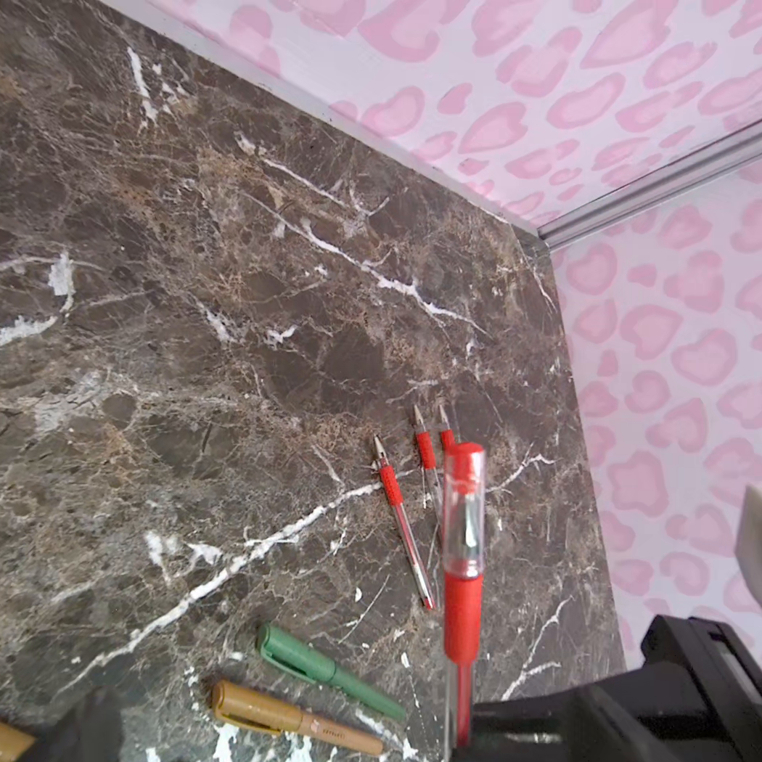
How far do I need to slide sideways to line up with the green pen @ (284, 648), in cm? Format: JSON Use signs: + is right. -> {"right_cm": -3.4}
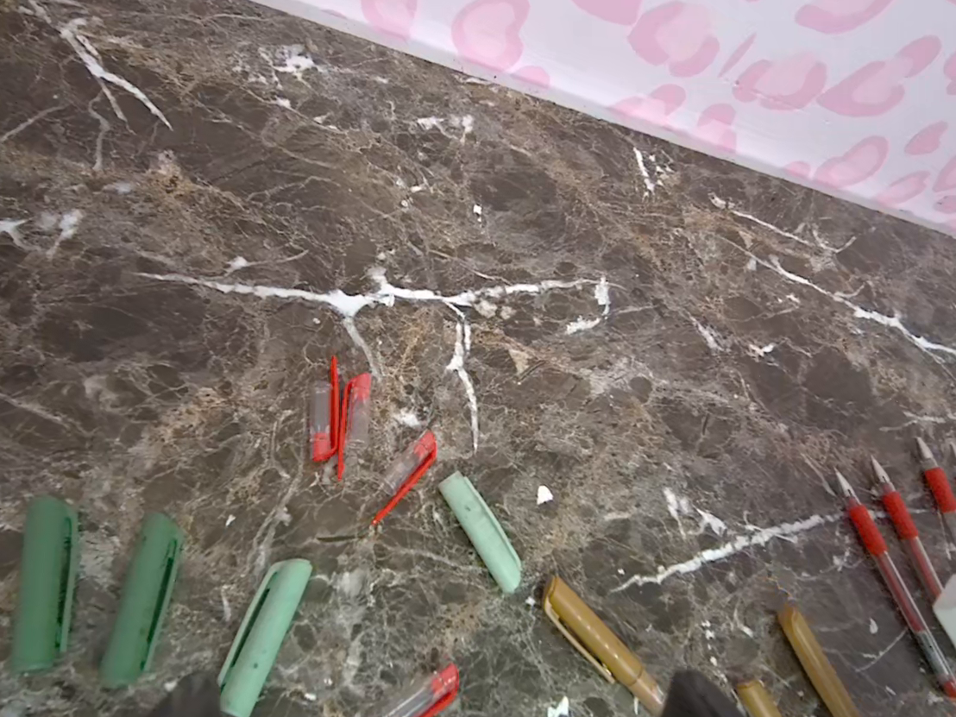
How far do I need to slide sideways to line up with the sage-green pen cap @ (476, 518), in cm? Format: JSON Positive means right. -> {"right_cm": 1.6}
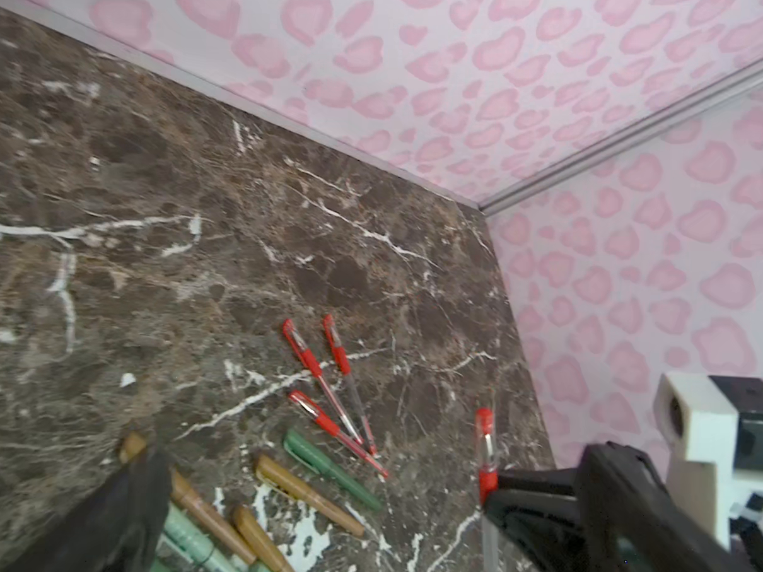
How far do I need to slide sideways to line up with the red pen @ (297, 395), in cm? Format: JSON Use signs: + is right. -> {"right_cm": -7.5}
